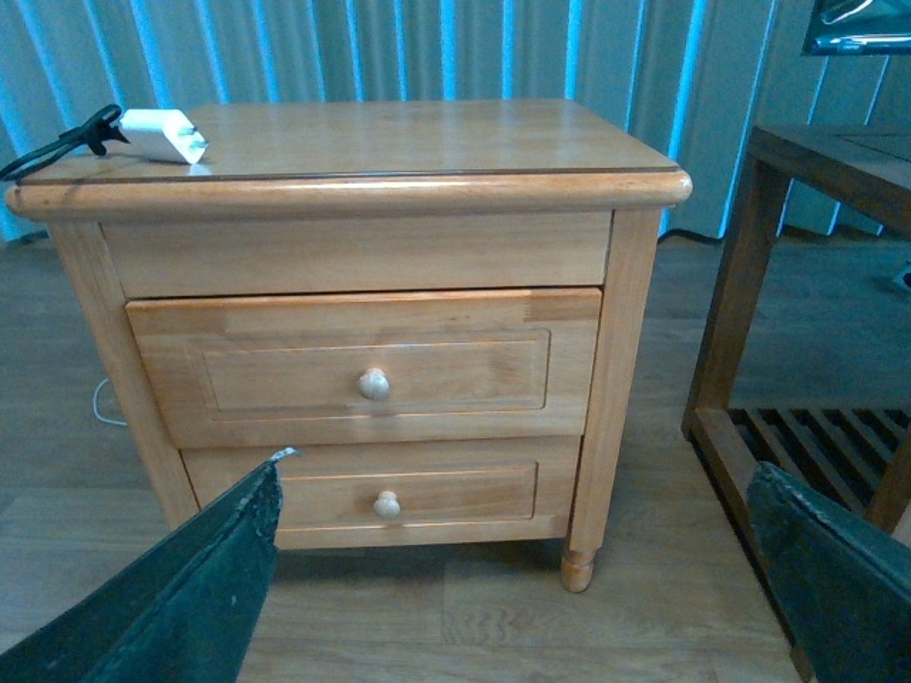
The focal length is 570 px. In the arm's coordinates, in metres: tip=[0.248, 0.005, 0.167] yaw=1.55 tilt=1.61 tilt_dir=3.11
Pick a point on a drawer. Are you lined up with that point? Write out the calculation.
Drawer: at (365, 369)
Where the gripper would land if lowered vertically: below the image
Error right in the image ~ -0.088 m
Error up in the image ~ 0.333 m
Image right, in the arm's axes = (cos(yaw), sin(yaw)) = (cos(1.55), sin(1.55)) = (0.021, 1.000)
Image up, in the arm's axes = (-sin(yaw), cos(yaw)) = (-1.000, 0.021)
Move = error right * image right + error up * image up = -0.088 * (0.021, 1.000) + 0.333 * (-1.000, 0.021) = (-0.335, -0.081) m
Goal = tip + move = (0.248, 0.005) + (-0.335, -0.081) = (-0.087, -0.076) m
Length of the move = sqrt((-0.335)**2 + (-0.081)**2) = 0.345 m
Lined up (within 0.02 m)? 0.345 >= 0.02, so no
